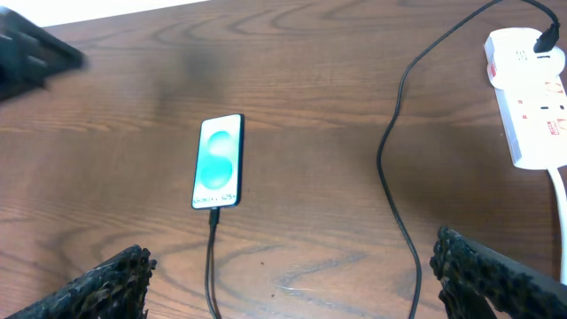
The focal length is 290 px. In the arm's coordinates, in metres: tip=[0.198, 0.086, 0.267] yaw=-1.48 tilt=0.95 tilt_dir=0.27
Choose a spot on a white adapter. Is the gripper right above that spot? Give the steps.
White adapter: pixel (524, 71)
Where the gripper would land: (339, 299)
Error right in the image ~ 0.244 m
Error up in the image ~ 0.241 m
Image right, in the arm's axes = (cos(yaw), sin(yaw)) = (cos(-1.48), sin(-1.48)) = (0.091, -0.996)
Image up, in the arm's axes = (-sin(yaw), cos(yaw)) = (0.996, 0.091)
Move = error right * image right + error up * image up = 0.244 * (0.091, -0.996) + 0.241 * (0.996, 0.091) = (0.262, -0.221) m
Goal = tip + move = (0.198, 0.086) + (0.262, -0.221) = (0.460, -0.135) m
Length of the move = sqrt(0.262**2 + (-0.221)**2) = 0.343 m
Lined up (within 0.02 m)? 0.343 >= 0.02, so no
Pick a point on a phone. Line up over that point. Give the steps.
Phone: pixel (221, 138)
Where the gripper would land: (339, 299)
Error right in the image ~ -0.167 m
Error up in the image ~ 0.235 m
Image right, in the arm's axes = (cos(yaw), sin(yaw)) = (cos(-1.48), sin(-1.48)) = (0.091, -0.996)
Image up, in the arm's axes = (-sin(yaw), cos(yaw)) = (0.996, 0.091)
Move = error right * image right + error up * image up = -0.167 * (0.091, -0.996) + 0.235 * (0.996, 0.091) = (0.219, 0.188) m
Goal = tip + move = (0.198, 0.086) + (0.219, 0.188) = (0.417, 0.274) m
Length of the move = sqrt(0.219**2 + 0.188**2) = 0.289 m
Lined up before moving (within 0.02 m)? 0.289 >= 0.02, so no
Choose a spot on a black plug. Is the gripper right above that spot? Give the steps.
Black plug: pixel (546, 42)
Where the gripper would land: (339, 299)
Error right in the image ~ 0.264 m
Error up in the image ~ 0.262 m
Image right, in the arm's axes = (cos(yaw), sin(yaw)) = (cos(-1.48), sin(-1.48)) = (0.091, -0.996)
Image up, in the arm's axes = (-sin(yaw), cos(yaw)) = (0.996, 0.091)
Move = error right * image right + error up * image up = 0.264 * (0.091, -0.996) + 0.262 * (0.996, 0.091) = (0.285, -0.239) m
Goal = tip + move = (0.198, 0.086) + (0.285, -0.239) = (0.483, -0.153) m
Length of the move = sqrt(0.285**2 + (-0.239)**2) = 0.372 m
Lined up (within 0.02 m)? 0.372 >= 0.02, so no
